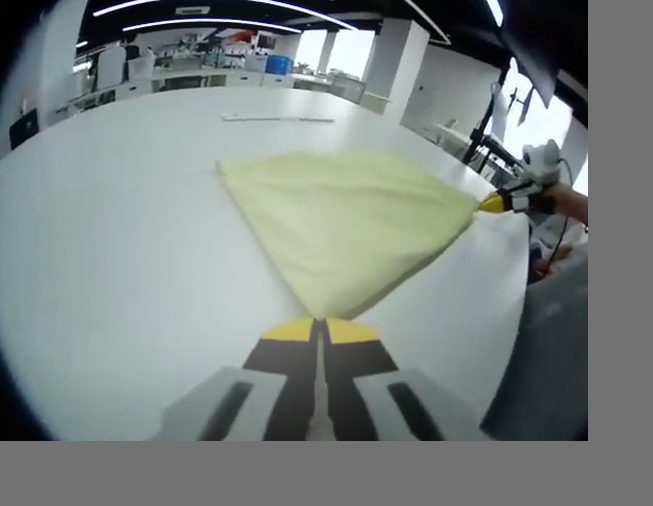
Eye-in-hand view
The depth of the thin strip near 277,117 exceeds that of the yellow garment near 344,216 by 26 cm.
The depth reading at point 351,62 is 471 cm.
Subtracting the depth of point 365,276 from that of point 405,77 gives 315 cm.
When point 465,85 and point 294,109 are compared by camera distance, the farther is point 465,85.
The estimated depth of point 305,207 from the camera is 22 cm.
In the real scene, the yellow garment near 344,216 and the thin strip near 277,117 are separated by 36 cm, point to point.
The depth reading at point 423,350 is 12 cm.
